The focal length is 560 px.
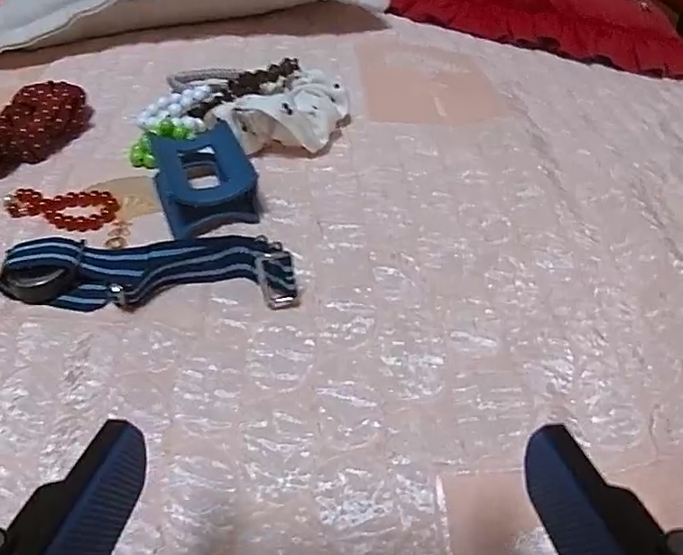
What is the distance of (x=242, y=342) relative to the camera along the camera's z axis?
0.23 metres

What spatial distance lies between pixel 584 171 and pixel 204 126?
24.5 cm

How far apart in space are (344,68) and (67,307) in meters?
0.29

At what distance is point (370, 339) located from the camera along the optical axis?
0.23 metres

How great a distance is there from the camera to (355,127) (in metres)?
0.35

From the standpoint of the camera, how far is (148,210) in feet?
0.94

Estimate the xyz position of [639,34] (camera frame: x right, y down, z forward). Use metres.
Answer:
(0.304, -0.247, 0.465)

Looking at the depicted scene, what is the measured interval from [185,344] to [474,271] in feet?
0.45

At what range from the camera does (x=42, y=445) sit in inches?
7.28

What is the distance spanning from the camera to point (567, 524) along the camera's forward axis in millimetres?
87

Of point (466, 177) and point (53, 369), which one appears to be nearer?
point (53, 369)

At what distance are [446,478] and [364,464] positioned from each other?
0.097 feet

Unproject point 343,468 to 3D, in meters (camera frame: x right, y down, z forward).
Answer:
(0.001, 0.067, 0.187)

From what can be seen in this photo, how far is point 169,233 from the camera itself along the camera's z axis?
274 millimetres

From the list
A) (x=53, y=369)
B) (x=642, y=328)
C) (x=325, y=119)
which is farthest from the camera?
(x=325, y=119)

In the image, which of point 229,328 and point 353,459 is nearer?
point 353,459

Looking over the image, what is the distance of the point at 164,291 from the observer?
24.5 cm

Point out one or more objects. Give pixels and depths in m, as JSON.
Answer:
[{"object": "pink quilted bedspread", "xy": [447, 295], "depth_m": 0.247}, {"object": "blue striped strap", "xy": [149, 268], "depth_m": 0.248}]
